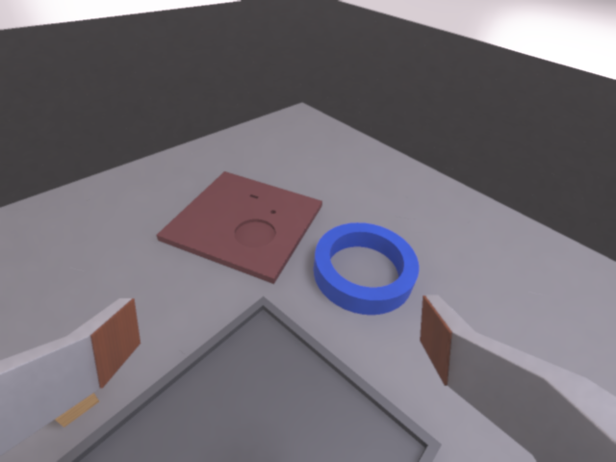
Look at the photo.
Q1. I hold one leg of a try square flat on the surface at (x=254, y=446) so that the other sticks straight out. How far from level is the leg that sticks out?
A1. 90°

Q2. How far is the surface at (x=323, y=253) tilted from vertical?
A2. 90°

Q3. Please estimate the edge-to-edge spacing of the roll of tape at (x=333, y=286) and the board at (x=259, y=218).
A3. 25 mm

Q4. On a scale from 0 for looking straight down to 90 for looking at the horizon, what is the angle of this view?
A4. 47°

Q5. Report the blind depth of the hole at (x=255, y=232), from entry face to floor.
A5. 5 mm

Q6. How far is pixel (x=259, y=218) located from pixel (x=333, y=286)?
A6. 135 mm

